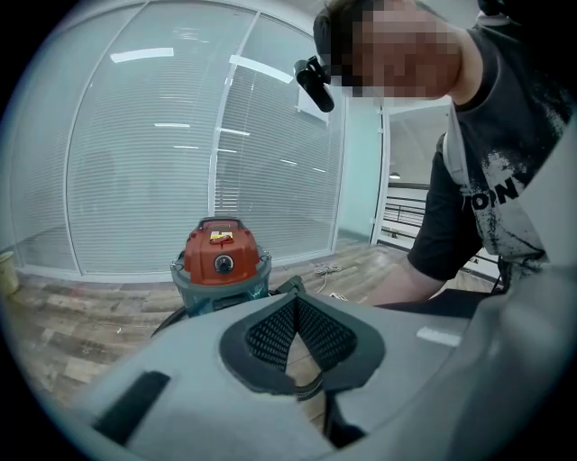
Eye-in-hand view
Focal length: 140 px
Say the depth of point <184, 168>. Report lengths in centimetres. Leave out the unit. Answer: 61.0
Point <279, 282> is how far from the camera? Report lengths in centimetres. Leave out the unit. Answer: 82.0
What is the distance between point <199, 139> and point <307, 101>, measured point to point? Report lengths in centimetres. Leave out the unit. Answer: 84.1
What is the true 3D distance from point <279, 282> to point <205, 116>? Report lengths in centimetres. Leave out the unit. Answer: 110.5
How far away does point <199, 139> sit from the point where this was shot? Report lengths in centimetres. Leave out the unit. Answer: 60.5
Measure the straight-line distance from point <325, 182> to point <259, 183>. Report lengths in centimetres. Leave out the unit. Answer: 57.6
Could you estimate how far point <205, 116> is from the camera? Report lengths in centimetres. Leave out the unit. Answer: 57.7
